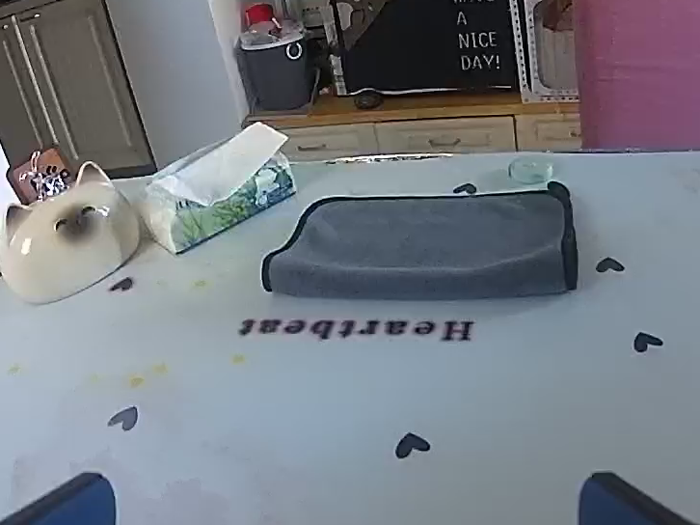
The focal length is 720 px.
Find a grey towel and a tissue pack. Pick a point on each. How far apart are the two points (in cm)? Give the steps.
Grey towel: pixel (495, 243), depth: about 68.7 cm
Tissue pack: pixel (238, 178), depth: about 81.4 cm
Offset in the image plane: about 28.2 cm
Depth offset = 81.4 - 68.7 = 12.7 cm
Straight-line distance = sqrt(offset in the image plane^2 + depth offset^2) = sqrt(28.2^2 + 12.7^2) = 30.9 cm
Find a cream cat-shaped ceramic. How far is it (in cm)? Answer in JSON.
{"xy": [61, 243], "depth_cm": 75.2}
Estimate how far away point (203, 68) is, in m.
2.466
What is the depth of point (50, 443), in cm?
58.2
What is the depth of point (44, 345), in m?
0.712
